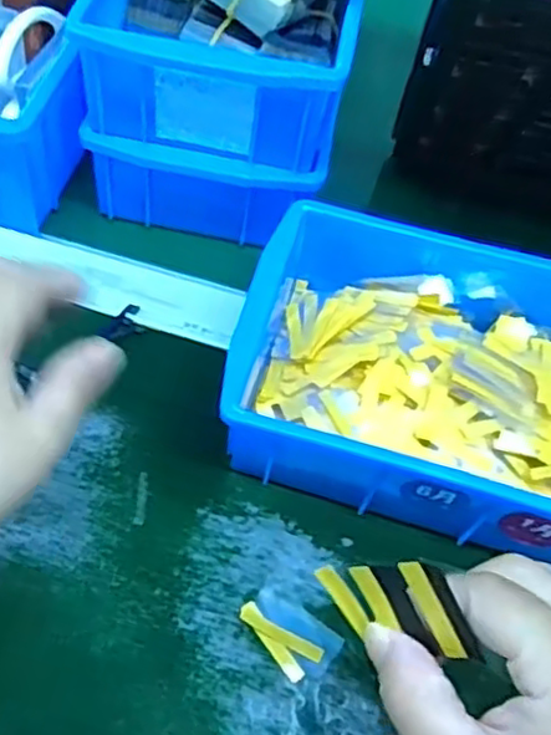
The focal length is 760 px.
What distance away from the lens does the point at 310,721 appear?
31.4 cm

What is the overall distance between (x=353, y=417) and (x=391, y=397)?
0.073ft

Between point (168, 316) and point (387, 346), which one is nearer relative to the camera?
point (387, 346)

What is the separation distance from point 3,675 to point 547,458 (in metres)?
0.26

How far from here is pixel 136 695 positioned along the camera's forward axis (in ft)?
1.01

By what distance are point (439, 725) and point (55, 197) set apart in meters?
0.36

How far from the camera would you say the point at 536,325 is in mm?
417

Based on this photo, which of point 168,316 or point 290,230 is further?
point 168,316

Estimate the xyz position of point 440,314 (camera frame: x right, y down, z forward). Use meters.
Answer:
(0.083, -0.026, 0.416)

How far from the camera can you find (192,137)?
404 mm

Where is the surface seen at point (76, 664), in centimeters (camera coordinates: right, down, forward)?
(-8.5, 12.8, 30.9)

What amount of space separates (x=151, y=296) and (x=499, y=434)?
199mm

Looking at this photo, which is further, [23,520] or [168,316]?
[168,316]

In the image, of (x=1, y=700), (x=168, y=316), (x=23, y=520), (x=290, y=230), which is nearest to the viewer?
(x=1, y=700)

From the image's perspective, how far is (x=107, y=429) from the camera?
0.38m

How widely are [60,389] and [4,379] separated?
0.02 meters

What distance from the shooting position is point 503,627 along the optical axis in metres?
0.22

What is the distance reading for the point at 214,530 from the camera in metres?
0.36

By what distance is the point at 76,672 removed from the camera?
12.11 inches

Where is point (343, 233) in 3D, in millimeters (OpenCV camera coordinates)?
(33, -68, 412)

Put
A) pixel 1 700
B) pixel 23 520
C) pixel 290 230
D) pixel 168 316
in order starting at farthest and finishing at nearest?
pixel 168 316 → pixel 290 230 → pixel 23 520 → pixel 1 700

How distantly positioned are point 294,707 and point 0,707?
0.12 meters

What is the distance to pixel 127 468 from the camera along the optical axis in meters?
0.37
